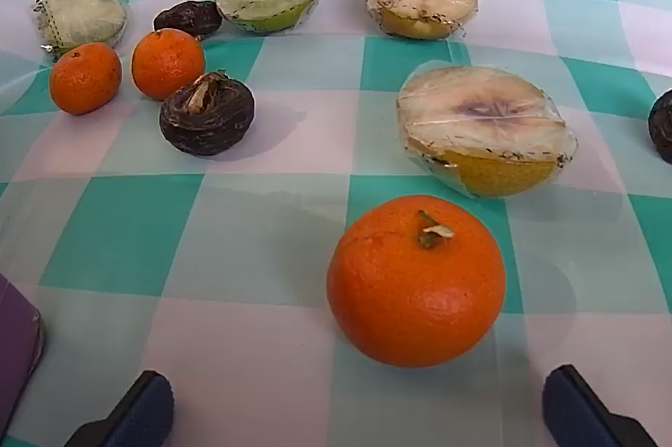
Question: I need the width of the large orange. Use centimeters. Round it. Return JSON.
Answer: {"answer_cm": 4}

